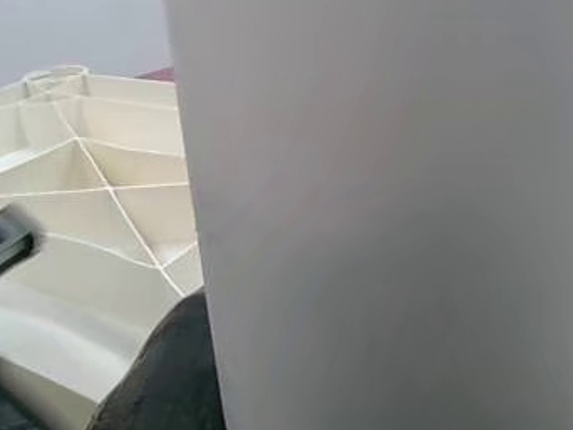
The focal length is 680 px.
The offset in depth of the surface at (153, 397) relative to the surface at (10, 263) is -114 millimeters.
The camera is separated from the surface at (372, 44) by 58 millimeters.
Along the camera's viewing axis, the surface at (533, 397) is 53 millimeters out.
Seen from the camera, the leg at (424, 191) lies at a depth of 56 millimeters.
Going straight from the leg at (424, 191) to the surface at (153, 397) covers 30 millimeters.
